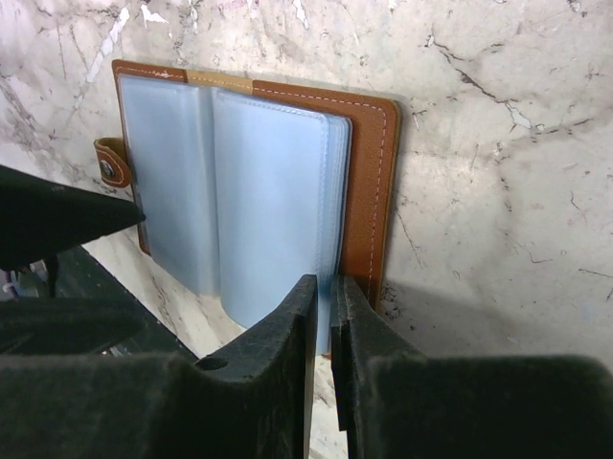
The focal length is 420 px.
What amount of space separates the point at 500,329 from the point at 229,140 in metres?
0.120

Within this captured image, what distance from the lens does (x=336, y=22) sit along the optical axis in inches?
5.04

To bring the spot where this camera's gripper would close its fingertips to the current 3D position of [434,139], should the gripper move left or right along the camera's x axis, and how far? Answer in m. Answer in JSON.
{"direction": "right", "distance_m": 0.029}

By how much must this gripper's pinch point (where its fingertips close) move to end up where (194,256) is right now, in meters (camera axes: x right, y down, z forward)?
(-0.061, -0.006, 0.057)

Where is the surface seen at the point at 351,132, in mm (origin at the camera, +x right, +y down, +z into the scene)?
(14, -31, 130)

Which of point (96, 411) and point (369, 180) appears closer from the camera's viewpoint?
point (96, 411)

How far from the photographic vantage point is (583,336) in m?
0.103

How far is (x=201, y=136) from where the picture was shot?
17.8 cm

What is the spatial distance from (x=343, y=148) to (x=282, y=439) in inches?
3.56

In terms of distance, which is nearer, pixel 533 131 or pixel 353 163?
pixel 533 131

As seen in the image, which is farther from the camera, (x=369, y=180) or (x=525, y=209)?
(x=369, y=180)

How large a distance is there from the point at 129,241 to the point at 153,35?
128 millimetres

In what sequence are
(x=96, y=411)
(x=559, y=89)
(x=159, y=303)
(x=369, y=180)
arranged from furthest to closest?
(x=159, y=303), (x=369, y=180), (x=559, y=89), (x=96, y=411)

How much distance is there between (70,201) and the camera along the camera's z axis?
20.5cm

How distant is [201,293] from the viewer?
0.213 m

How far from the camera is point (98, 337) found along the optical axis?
16.9cm

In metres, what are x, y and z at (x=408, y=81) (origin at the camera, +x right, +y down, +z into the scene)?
(0.029, -0.043, 0.117)

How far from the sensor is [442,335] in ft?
0.437

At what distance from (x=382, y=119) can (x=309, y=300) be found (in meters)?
0.058

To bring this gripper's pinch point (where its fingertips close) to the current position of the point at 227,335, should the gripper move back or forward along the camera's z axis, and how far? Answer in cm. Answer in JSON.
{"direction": "forward", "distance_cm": 7.4}

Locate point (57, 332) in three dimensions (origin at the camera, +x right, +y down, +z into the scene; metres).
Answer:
(-0.091, 0.038, 0.160)

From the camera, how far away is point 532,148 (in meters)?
0.100

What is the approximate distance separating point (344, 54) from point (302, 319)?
8.3 cm

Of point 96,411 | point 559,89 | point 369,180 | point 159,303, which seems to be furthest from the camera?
point 159,303

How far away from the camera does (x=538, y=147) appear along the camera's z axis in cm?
9.9

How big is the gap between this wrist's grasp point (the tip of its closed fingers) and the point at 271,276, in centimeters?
3.2

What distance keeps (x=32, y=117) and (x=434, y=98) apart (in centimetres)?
31.2
